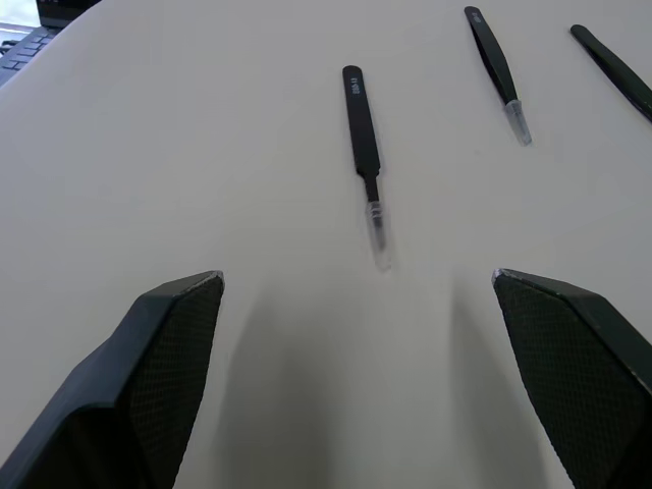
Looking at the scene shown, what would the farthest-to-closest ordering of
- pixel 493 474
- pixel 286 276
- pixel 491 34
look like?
pixel 491 34, pixel 286 276, pixel 493 474

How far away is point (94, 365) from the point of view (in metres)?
0.059

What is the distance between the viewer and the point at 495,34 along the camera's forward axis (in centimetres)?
21.6

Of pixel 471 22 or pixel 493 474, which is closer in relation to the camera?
pixel 493 474

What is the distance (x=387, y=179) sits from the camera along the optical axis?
14.7 centimetres

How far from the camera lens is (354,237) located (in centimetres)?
13.1

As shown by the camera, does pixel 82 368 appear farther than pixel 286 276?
No

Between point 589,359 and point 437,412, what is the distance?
0.150 ft

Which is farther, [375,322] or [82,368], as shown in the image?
[375,322]

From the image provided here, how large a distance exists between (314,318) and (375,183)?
0.183 ft

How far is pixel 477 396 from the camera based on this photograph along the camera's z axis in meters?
0.102

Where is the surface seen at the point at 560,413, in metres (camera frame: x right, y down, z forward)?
(0.043, 0.031, 0.073)

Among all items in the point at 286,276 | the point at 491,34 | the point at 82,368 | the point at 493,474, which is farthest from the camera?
the point at 491,34

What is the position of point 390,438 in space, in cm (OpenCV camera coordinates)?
(1.6, 4.8, 9.7)

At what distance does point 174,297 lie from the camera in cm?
7.3

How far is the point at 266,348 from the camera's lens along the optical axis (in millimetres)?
108

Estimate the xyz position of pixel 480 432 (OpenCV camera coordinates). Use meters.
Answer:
(0.038, 0.047, 0.098)

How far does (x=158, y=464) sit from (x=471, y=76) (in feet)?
0.646

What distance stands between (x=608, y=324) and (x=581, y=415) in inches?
0.64

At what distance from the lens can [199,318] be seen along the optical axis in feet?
0.273

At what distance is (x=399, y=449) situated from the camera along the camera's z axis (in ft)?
0.315

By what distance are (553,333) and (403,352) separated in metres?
0.043

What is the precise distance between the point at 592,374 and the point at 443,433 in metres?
0.045
